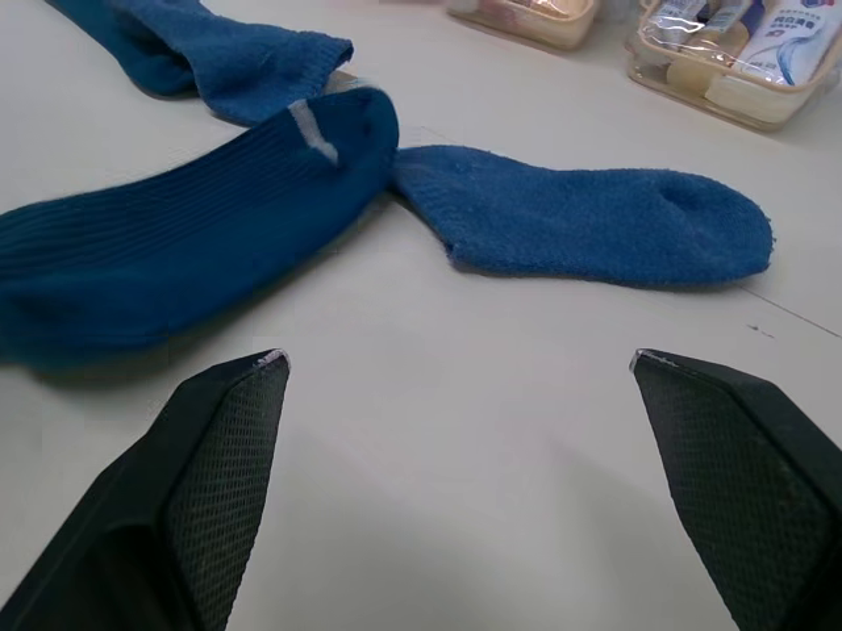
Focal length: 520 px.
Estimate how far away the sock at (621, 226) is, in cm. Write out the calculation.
Real span: about 15.6 cm
Edges: (410, 202), (771, 243)
Apparent span = sqrt((771 - 410)^2 + (243 - 202)^2) = 363 px
Depth = focal length * real span / apparent span = 520 * 15.6 / 363 = 22.3 cm
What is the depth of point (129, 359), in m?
0.150
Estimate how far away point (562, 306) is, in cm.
18.7
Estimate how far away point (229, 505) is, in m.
0.071
